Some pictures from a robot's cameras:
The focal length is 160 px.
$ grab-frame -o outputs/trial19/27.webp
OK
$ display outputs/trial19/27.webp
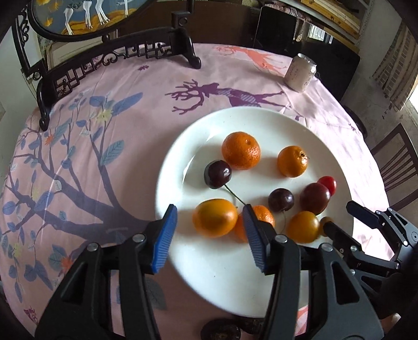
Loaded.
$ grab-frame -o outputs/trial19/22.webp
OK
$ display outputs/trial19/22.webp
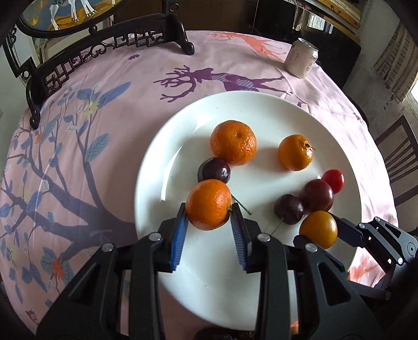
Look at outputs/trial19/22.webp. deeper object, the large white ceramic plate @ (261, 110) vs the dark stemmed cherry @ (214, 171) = the large white ceramic plate
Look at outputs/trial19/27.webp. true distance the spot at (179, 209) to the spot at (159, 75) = 0.276 meters
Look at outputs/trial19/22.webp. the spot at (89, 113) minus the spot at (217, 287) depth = 0.076 meters
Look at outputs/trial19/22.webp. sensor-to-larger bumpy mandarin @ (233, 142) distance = 0.140 meters
